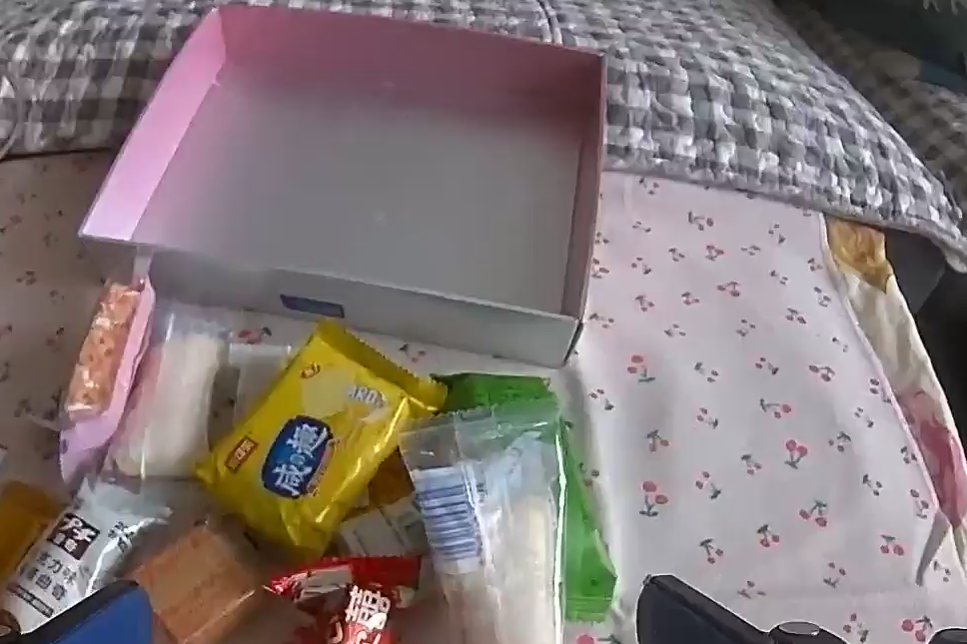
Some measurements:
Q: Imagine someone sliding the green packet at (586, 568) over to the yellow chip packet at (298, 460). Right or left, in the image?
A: left
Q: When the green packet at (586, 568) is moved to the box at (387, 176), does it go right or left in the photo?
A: left
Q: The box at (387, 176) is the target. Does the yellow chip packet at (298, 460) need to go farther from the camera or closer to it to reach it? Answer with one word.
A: farther
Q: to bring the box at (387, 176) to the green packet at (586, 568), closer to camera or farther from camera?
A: closer
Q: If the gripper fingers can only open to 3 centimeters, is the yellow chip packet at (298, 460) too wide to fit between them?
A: yes
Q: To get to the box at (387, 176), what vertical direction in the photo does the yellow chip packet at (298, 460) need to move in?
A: up
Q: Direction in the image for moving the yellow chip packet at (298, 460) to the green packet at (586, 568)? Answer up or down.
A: down
